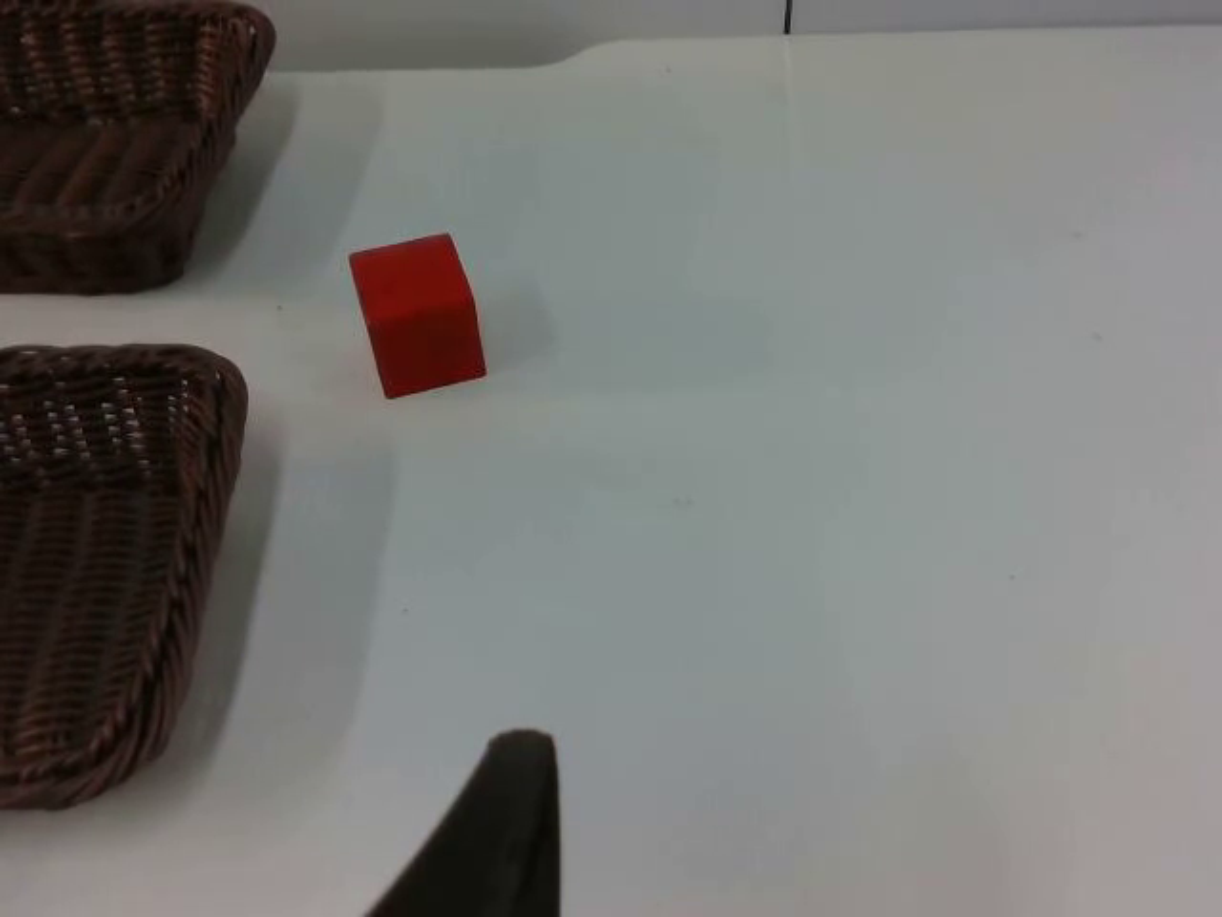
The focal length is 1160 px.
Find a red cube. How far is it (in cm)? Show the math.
Location: (413, 291)
Edges: (402, 243), (438, 387)
Apparent size = sqrt((438 - 402)^2 + (387 - 243)^2) = 148 px
Real size: about 6.8 cm
Depth = focal length * real size / apparent size = 1160 * 6.8 / 148 = 53.3 cm
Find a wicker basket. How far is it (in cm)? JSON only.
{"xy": [121, 438], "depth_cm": 48.6}
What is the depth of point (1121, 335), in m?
0.551
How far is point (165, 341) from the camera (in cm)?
57.3
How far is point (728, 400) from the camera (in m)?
0.535
